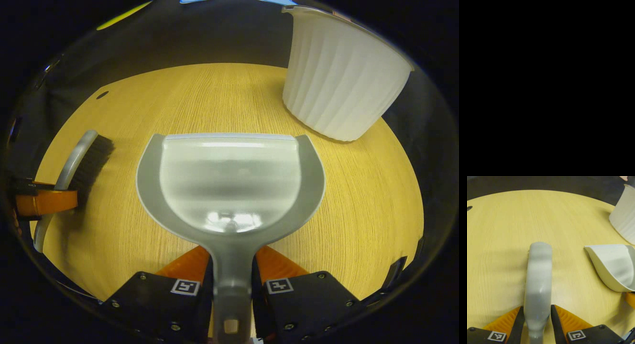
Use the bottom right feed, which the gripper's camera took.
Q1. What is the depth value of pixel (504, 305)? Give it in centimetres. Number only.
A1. 13.2

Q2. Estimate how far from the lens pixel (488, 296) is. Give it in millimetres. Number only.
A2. 131

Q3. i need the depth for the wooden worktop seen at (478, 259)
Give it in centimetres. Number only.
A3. 15.2

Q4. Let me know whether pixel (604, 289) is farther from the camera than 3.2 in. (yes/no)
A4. yes

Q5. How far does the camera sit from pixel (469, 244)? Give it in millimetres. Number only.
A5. 159

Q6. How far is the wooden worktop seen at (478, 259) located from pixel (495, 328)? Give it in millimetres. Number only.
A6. 151

